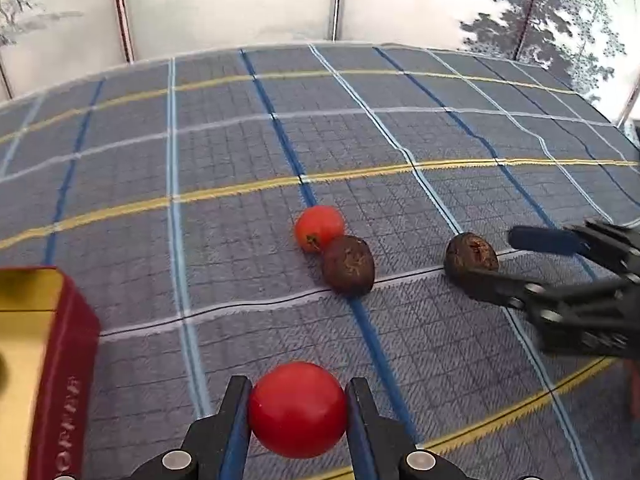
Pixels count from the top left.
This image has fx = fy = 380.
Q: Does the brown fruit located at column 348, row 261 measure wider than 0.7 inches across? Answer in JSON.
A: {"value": true}
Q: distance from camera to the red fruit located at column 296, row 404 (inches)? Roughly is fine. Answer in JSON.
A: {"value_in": 4}
